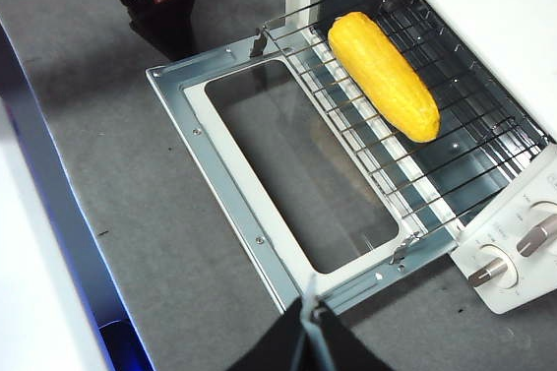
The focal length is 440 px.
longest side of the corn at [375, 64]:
12.9 cm
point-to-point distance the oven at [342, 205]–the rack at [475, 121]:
17.0 cm
